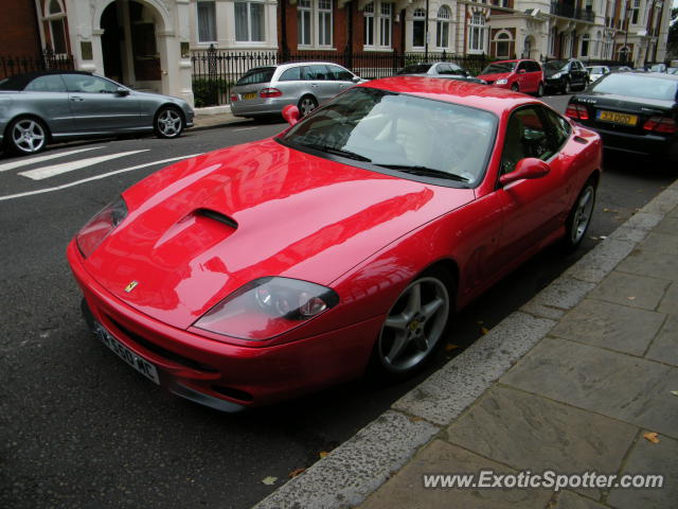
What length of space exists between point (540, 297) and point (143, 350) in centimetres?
284

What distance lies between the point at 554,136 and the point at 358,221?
2.60 meters

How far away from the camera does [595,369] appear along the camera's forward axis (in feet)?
10.8

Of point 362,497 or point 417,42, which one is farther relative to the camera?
point 417,42

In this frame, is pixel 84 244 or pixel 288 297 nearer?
pixel 288 297

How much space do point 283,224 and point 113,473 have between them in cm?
132

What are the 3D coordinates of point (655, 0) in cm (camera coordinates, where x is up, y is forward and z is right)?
(3031, 7194, 3777)

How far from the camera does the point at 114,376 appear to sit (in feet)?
10.2

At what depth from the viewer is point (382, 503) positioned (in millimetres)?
2244

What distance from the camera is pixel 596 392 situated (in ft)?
10.0

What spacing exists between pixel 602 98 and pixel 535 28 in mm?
38678

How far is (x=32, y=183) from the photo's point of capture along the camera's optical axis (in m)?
7.08

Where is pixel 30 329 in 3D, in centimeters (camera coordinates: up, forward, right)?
(-44, 355, -182)

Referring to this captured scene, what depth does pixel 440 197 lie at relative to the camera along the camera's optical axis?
335 centimetres

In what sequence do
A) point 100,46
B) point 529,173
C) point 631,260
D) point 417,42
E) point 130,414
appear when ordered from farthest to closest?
point 417,42 → point 100,46 → point 631,260 → point 529,173 → point 130,414

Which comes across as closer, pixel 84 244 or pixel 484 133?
pixel 84 244

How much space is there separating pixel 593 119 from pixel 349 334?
8.17m

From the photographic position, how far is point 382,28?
98.8 ft

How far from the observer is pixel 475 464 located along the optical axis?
8.09ft

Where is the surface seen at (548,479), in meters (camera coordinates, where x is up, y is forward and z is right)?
(-0.90, 2.41, 0.84)

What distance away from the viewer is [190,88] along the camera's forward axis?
1969cm

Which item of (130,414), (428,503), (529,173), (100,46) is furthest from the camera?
(100,46)

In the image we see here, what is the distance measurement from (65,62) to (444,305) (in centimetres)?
1824
